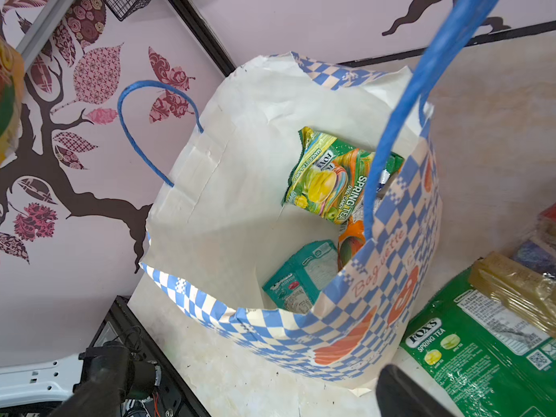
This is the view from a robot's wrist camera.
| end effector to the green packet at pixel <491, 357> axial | 12.0 centimeters |
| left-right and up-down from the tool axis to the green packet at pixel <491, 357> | Right: 23.3 centimeters, then down: 12.9 centimeters |
